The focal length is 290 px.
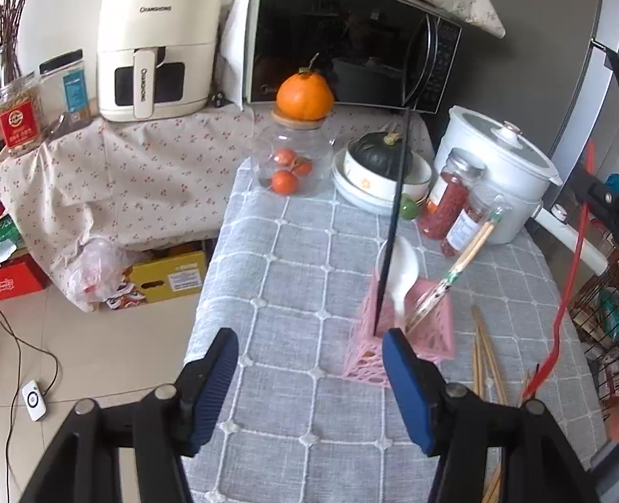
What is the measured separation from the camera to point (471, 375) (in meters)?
0.284

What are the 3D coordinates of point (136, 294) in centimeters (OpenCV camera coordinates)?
(-39.7, 9.5, 58.1)

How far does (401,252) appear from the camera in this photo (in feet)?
0.756

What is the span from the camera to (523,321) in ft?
1.146

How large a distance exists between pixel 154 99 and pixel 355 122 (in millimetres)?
410

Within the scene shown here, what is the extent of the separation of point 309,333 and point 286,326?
1.00 inches

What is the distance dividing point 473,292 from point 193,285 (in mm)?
578

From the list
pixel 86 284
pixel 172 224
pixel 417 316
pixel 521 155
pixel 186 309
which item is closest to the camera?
pixel 417 316

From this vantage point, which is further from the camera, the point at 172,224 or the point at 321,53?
the point at 172,224

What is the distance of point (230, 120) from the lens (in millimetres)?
489

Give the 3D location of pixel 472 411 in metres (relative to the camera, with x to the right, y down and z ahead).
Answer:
(0.046, 0.045, 0.064)

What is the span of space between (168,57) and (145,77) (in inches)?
2.77

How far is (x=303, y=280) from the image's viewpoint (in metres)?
0.349

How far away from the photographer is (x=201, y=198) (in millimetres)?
568

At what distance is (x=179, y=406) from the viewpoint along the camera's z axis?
0.069 metres

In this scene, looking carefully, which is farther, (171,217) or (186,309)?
(186,309)

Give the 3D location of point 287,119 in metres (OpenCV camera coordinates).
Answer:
(-0.031, -0.189, 0.386)

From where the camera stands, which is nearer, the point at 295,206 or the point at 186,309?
the point at 295,206

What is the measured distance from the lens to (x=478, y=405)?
0.216ft

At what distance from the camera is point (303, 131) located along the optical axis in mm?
401

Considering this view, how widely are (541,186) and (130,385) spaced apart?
2.807ft

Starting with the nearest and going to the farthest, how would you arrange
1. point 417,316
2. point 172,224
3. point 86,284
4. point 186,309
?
point 417,316, point 86,284, point 172,224, point 186,309

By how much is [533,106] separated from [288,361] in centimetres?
75.9
